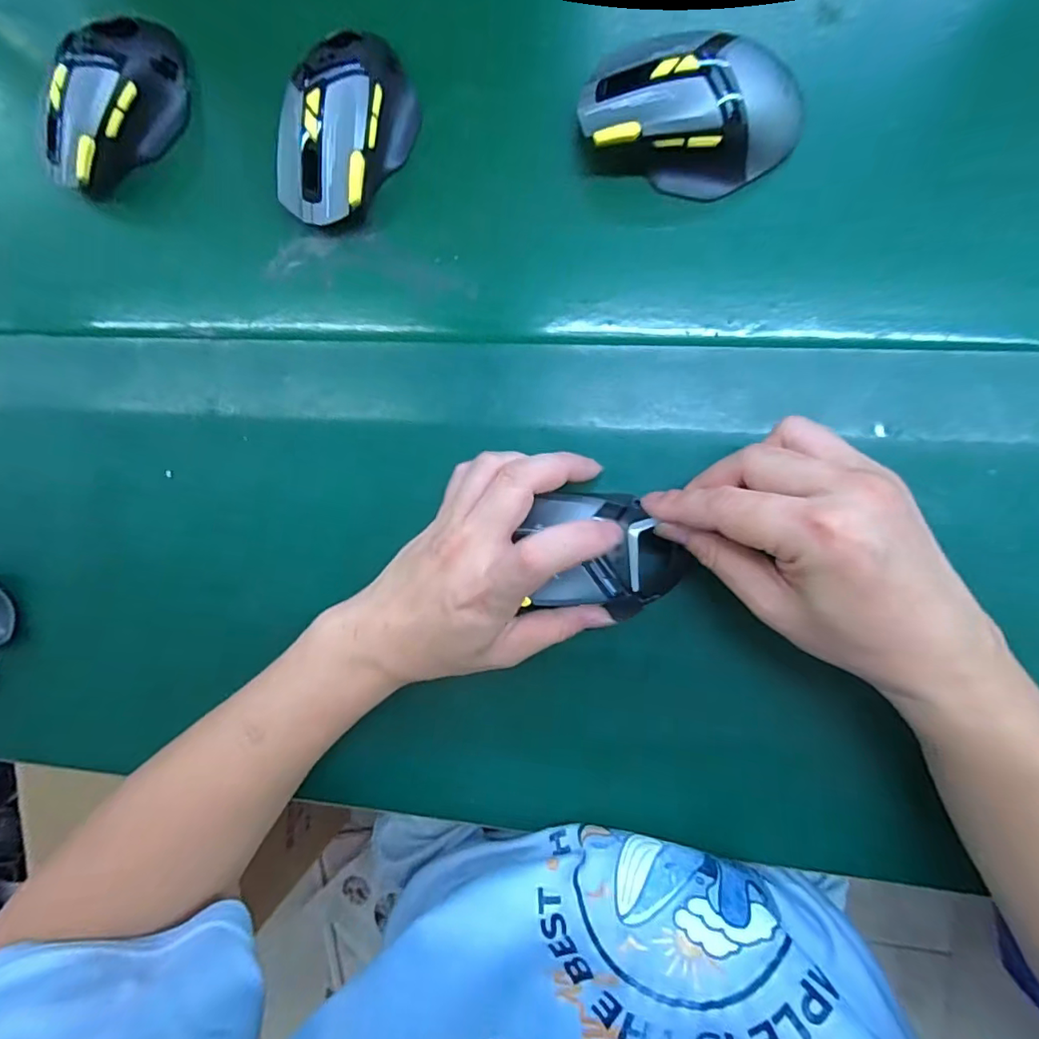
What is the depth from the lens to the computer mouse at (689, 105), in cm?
28.8
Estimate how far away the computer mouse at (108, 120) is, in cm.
33.1
